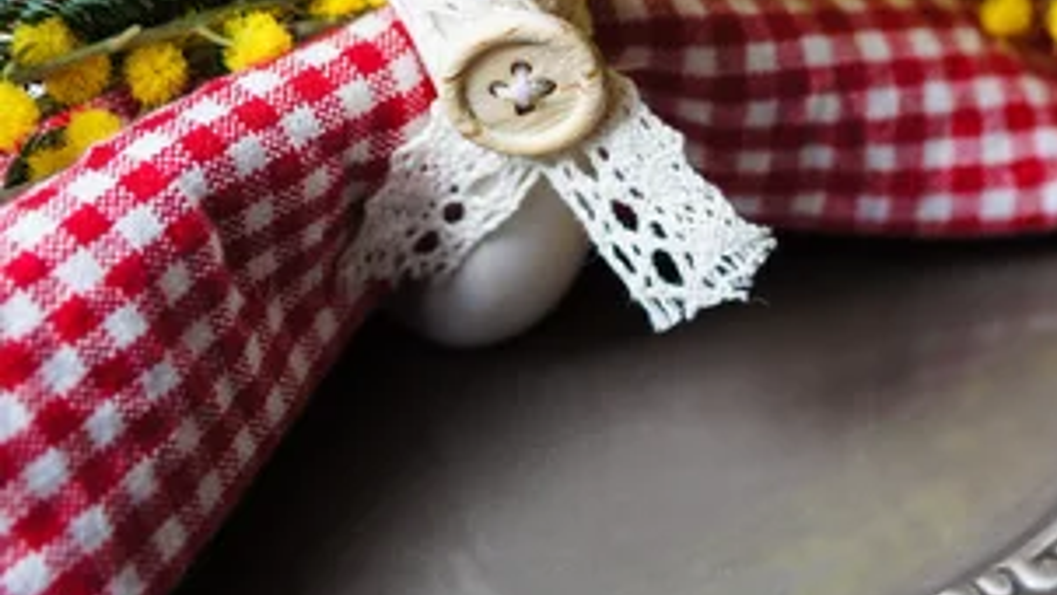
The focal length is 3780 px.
measured depth of the beige wooden button at x=526, y=85: 16 inches
